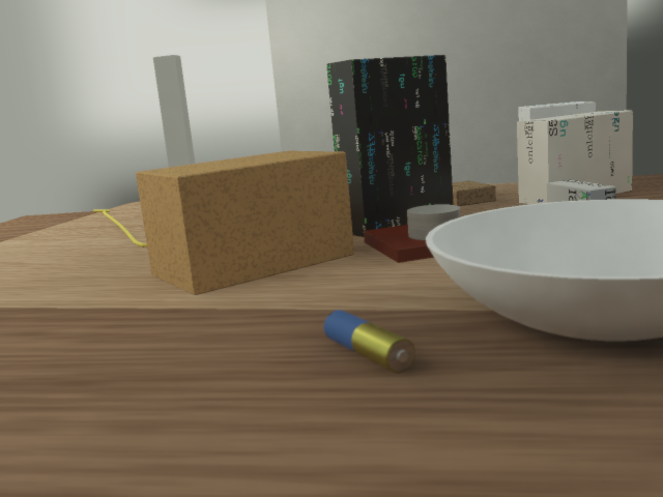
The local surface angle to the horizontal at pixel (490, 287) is 57°.
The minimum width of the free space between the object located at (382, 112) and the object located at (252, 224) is 0.04 metres.
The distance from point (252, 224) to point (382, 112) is 0.16 metres.
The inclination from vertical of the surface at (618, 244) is 45°.
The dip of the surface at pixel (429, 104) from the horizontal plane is 90°.
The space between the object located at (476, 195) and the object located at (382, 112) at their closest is 0.04 metres.
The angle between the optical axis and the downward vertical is 77°.
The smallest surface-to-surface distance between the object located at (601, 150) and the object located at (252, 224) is 0.20 metres.
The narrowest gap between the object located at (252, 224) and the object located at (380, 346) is 0.12 metres.
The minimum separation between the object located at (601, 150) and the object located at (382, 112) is 0.07 metres.
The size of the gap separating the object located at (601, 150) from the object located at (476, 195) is 0.03 metres.
